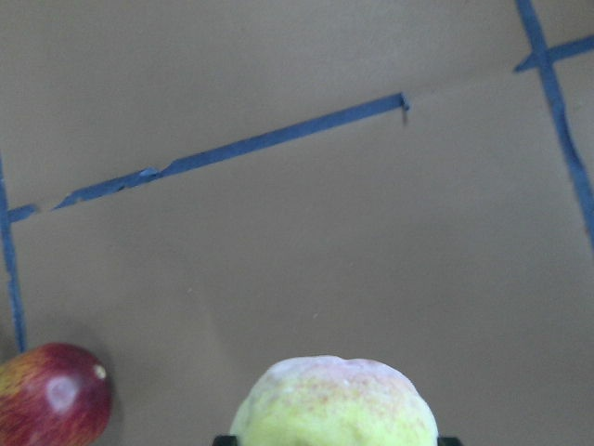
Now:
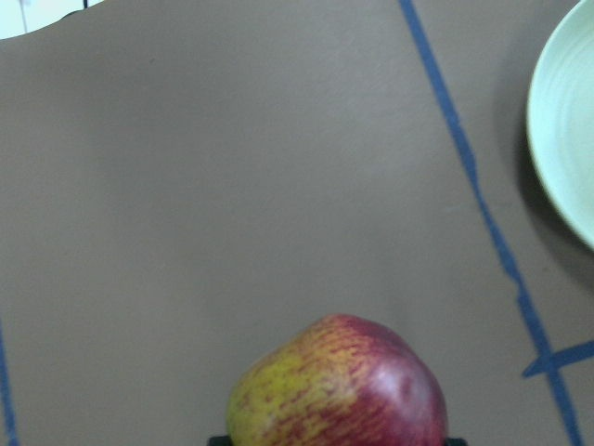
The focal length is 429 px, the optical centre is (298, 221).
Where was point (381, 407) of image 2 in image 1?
moved
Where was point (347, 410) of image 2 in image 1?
moved
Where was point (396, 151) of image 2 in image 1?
out of view
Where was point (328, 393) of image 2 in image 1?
moved
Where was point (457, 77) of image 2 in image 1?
out of view
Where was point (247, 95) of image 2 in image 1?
out of view
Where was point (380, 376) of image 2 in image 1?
moved
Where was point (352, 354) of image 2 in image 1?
moved
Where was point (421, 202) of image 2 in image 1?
out of view
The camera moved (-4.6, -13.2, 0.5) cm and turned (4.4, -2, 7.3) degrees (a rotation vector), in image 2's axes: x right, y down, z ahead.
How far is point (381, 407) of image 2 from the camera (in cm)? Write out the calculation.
Same point in image 1: it moved, so can't triangulate
Depth ≈ 14.6 cm
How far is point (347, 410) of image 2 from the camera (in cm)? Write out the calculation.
Same point in image 1: it moved, so can't triangulate
Depth ≈ 14.4 cm
